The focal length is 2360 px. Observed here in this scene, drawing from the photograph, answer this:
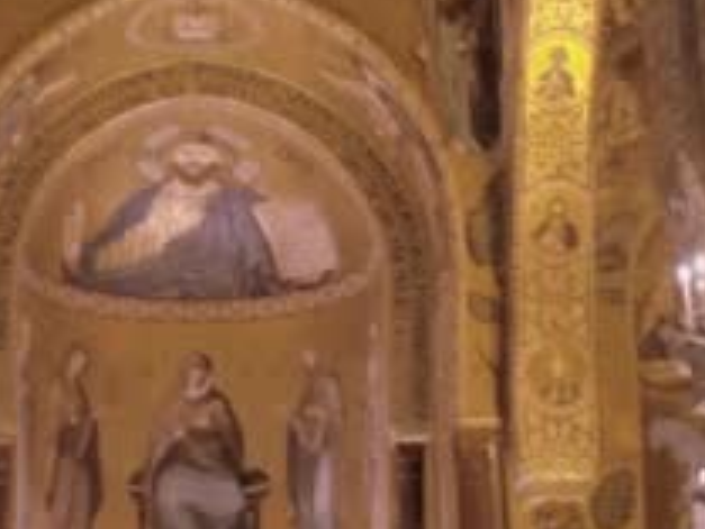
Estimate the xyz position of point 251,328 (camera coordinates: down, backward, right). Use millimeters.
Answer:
(637, -23405, -1005)

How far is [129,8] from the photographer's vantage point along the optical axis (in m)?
21.1

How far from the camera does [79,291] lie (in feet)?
75.5

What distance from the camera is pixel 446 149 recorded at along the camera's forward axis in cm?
2040

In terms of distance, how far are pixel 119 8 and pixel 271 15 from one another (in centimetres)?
139

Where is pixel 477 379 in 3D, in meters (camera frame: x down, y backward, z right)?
(0.98, -20.18, 1.06)

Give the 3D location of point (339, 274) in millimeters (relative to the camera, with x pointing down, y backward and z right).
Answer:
(98, -22928, -132)

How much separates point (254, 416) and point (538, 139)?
5525 millimetres

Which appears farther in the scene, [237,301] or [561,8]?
[237,301]

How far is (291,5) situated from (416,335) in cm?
317

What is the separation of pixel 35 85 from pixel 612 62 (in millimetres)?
5187

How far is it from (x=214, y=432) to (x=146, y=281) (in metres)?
1.68

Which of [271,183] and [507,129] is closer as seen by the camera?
[507,129]

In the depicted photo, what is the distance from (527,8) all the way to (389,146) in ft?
11.9

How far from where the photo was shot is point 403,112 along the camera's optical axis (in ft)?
68.3

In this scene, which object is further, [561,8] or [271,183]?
[271,183]

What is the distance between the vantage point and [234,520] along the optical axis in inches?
900

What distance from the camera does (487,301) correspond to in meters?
20.1

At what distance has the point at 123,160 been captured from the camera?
75.6ft

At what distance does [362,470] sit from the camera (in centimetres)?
2264

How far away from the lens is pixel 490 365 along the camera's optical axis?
795 inches
